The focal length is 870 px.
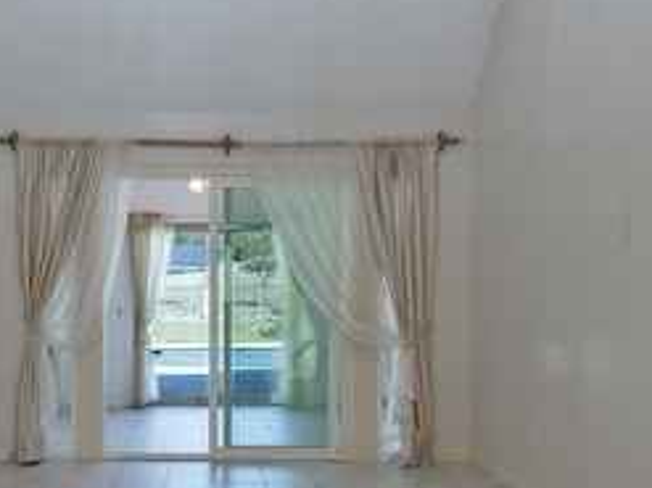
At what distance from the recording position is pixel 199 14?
18.5 feet

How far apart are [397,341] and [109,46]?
2.82m

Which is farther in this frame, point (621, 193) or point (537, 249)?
point (537, 249)

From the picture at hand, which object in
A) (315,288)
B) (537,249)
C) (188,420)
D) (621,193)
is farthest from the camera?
(188,420)

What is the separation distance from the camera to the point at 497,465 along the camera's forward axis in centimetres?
582

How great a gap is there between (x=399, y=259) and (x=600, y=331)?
204 centimetres

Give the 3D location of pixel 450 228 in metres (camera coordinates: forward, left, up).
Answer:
(6.40, -0.84, 0.10)

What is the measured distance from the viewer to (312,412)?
6.32 meters

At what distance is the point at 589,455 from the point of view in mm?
4484

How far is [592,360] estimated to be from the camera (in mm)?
4479

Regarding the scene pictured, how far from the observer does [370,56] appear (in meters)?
6.04

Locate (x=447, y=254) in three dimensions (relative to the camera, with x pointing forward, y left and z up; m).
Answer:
(6.40, -0.83, -0.09)

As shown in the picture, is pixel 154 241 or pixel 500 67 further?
pixel 154 241

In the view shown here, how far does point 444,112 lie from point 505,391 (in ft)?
6.63

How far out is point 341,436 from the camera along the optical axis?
20.7 feet

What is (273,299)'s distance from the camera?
6.32m

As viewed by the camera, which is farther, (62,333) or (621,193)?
(62,333)

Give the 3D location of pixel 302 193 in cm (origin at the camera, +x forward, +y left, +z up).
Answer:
(622, 19, 35)

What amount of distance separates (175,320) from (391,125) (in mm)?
4083

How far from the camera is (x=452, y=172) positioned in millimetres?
6426

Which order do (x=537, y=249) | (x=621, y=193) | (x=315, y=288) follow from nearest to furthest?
(x=621, y=193) → (x=537, y=249) → (x=315, y=288)

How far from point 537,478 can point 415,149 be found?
240 cm

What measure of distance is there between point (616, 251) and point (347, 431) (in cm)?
270
